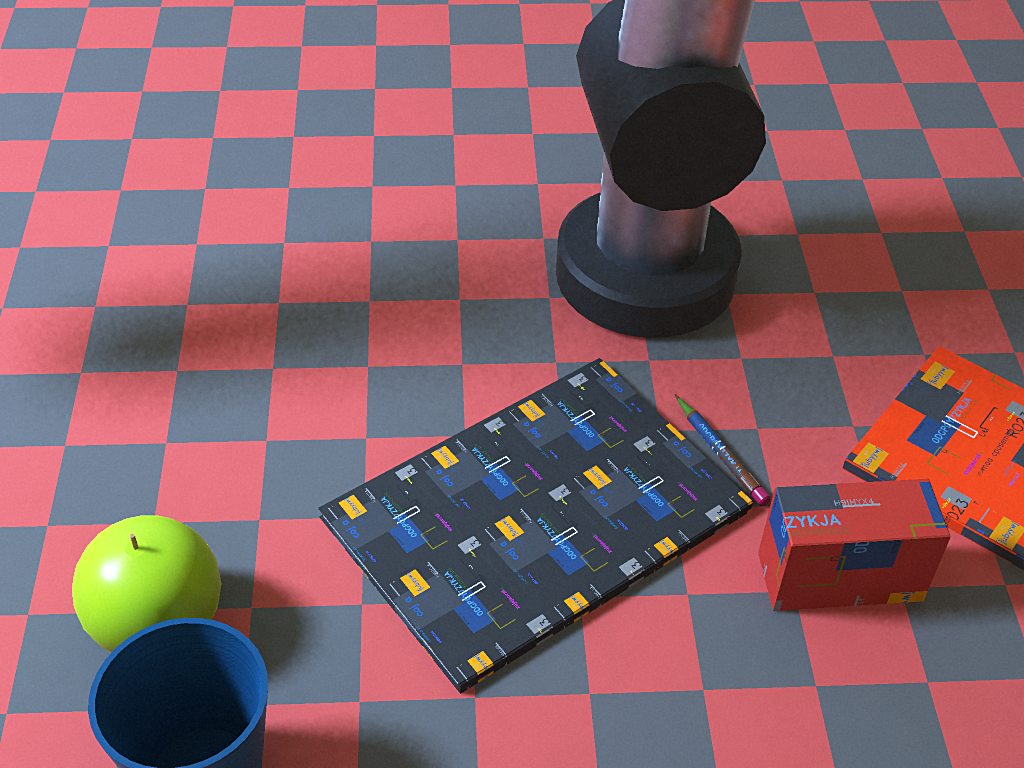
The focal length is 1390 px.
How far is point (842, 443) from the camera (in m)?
0.844
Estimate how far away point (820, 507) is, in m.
0.733
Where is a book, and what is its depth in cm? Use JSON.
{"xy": [531, 520], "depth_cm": 78.7}
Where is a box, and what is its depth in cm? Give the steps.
Location: (852, 544)
Opposite edges: (759, 550), (949, 538)
Apparent span = sqrt((949 - 759)**2 + (550 - 538)**2) = 190 px
True span ~ 10.3 cm
Distance = focal length * true span / apparent span = 1390 * 10.3 / 190 = 75.4 cm
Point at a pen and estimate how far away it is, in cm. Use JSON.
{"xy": [725, 454], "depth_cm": 82.6}
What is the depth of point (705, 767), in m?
0.696
